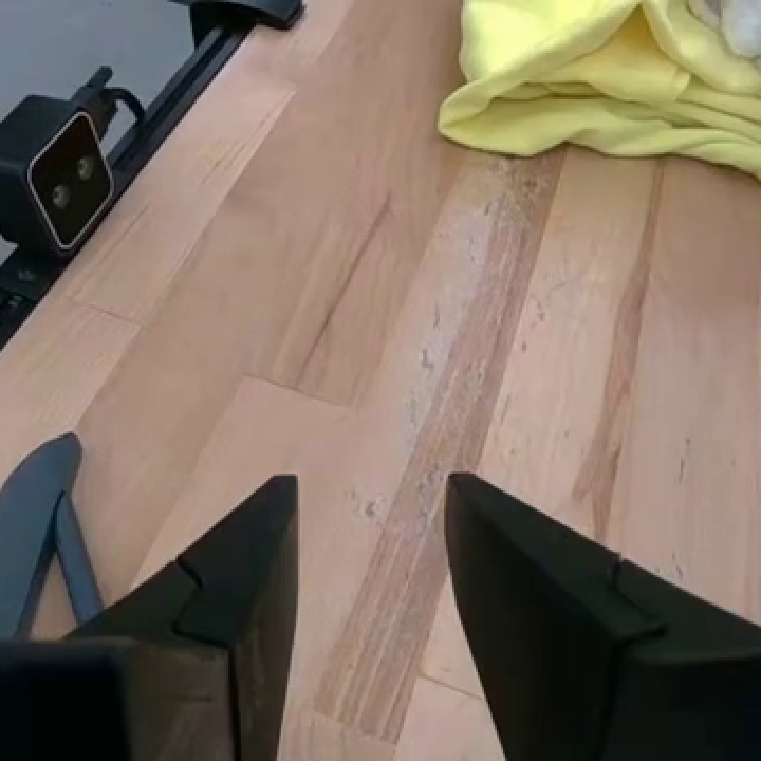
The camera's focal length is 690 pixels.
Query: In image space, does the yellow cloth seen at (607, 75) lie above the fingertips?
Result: yes
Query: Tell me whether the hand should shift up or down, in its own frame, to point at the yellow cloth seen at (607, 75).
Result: up
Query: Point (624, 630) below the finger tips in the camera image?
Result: yes
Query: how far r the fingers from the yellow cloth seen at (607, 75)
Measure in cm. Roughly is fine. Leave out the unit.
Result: 29
